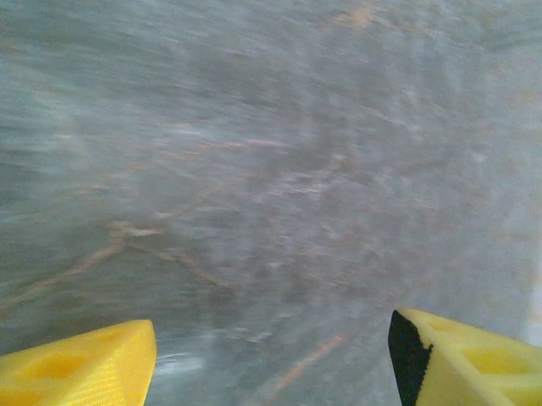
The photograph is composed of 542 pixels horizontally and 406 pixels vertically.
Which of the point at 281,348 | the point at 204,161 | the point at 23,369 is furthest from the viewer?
the point at 281,348

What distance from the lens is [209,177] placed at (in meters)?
0.118

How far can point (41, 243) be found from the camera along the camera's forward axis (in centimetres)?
8.7

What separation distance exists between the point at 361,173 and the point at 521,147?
1.100 ft

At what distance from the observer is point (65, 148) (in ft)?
0.289

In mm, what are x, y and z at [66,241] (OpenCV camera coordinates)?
(-55, 10, 91)

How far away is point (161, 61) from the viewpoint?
0.336 feet

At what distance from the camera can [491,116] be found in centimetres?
31.1

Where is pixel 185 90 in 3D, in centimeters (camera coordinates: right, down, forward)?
(-2.7, -3.7, 10.9)

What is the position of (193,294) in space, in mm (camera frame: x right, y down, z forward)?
(-26, 32, 118)

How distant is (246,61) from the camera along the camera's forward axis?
123 mm

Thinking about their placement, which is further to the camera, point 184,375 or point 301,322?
point 301,322

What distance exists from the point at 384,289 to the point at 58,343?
18.1cm

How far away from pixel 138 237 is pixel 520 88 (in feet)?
1.436

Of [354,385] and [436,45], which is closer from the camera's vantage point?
[354,385]

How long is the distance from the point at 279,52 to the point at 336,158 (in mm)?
58

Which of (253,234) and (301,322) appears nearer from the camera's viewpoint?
(253,234)

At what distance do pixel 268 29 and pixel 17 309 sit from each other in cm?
12.3

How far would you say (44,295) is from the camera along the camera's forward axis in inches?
3.48

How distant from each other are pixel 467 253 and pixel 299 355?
0.739 ft

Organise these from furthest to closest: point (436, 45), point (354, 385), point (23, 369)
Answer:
point (436, 45)
point (354, 385)
point (23, 369)

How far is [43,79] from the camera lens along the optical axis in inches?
3.29

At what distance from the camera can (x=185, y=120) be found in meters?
0.110
